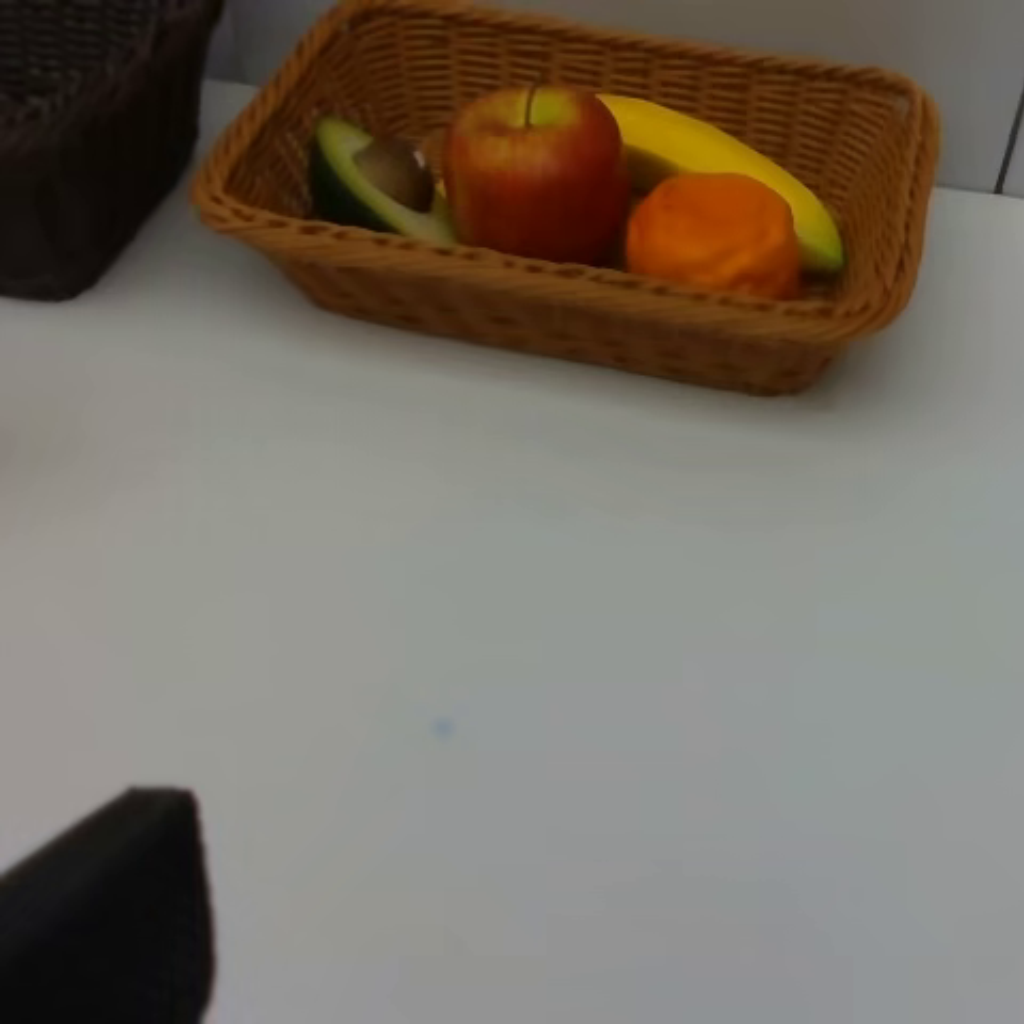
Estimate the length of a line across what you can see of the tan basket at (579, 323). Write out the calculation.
Physical size ≈ 29.2 cm
Edge pixels: (225, 133), (921, 249)
Apparent size = √((921 − 225)² + (249 − 133)²) = 706 px
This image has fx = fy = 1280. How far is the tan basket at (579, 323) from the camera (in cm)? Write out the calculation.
Distance from the camera = focal length × physical size ÷ apparent size = 1280 × 29.2 ÷ 706 = 52.9 cm
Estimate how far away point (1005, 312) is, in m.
0.607
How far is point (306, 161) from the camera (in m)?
0.574
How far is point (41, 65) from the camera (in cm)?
60.2
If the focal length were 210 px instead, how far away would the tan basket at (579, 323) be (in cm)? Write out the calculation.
Distance from the camera = focal length × physical size ÷ apparent size = 210 × 29.2 ÷ 706 = 8.7 cm
